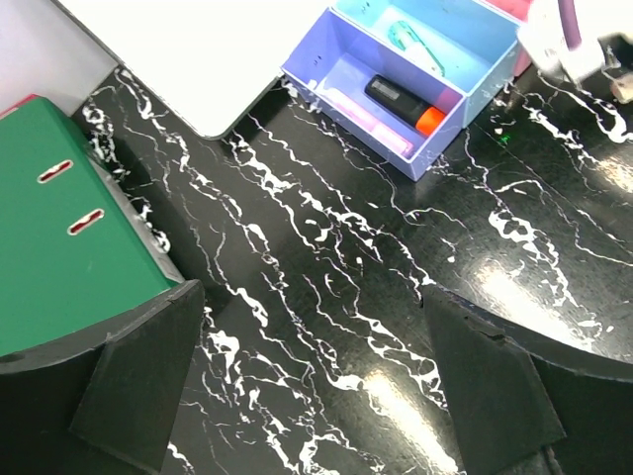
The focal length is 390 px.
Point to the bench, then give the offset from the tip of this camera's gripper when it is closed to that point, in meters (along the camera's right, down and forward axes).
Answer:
(327, 247), offset (0.013, -0.012, 0.263)

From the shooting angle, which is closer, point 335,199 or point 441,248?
point 441,248

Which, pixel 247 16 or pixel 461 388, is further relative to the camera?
pixel 247 16

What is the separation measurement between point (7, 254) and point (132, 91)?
0.868 feet

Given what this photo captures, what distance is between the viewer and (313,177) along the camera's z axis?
1.411ft

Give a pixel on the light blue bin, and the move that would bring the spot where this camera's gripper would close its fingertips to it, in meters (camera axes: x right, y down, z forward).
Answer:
(480, 45), offset (0.163, -0.214, 0.230)

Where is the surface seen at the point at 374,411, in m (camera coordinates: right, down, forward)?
(0.055, 0.165, 0.372)

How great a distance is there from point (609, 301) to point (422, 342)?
0.16 metres

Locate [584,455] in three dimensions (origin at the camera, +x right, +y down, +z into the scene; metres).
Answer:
(0.045, 0.036, 0.064)

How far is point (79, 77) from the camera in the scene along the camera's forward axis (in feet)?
1.71

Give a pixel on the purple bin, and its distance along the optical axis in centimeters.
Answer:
[434,150], 36.5 centimeters

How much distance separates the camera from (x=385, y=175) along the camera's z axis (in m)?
0.41

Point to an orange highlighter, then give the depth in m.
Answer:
(400,101), 0.394 m

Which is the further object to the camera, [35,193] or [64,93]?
[64,93]

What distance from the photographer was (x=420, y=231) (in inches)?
15.24

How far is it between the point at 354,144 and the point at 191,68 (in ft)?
0.65

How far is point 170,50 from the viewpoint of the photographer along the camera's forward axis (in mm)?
413

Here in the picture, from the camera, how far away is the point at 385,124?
40.3cm

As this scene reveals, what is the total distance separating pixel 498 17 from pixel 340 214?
0.23m

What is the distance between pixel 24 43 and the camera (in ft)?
1.48

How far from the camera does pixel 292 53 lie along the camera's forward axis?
37.9 centimetres
